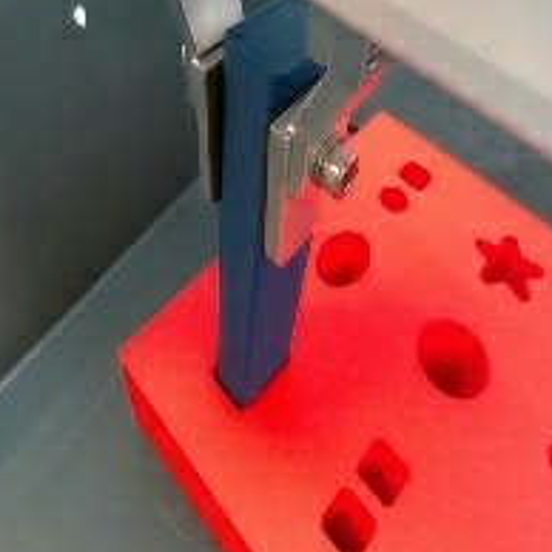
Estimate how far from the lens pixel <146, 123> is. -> about 29.9 cm
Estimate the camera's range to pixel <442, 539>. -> about 18.4 cm
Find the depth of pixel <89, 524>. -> about 21.8 cm
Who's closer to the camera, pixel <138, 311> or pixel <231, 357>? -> pixel <231, 357>
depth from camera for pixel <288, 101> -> about 12.1 cm
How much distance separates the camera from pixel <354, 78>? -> about 10.1 cm
